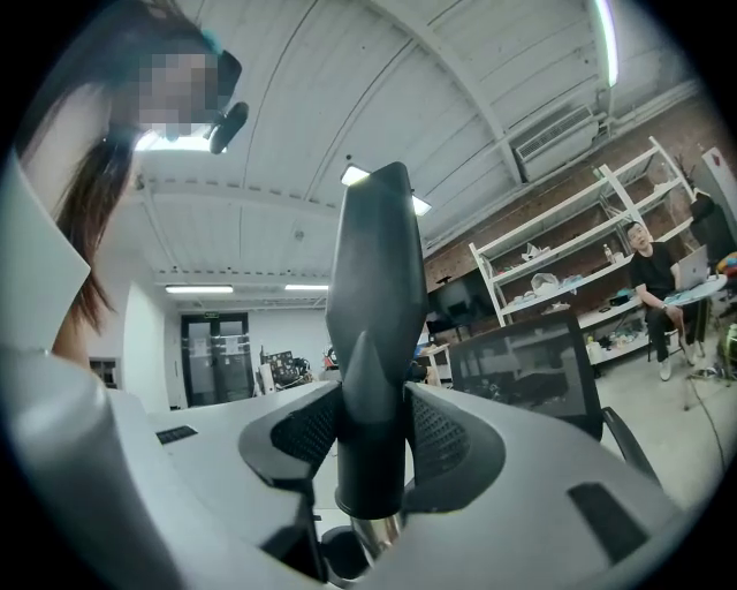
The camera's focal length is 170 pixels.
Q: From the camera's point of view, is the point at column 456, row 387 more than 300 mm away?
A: yes
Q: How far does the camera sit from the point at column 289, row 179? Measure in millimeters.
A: 1693
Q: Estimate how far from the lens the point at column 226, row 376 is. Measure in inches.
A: 148.0
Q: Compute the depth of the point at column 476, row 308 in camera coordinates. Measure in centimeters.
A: 247.3
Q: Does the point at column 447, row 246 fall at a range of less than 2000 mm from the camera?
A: no
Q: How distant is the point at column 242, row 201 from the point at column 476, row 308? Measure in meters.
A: 3.434
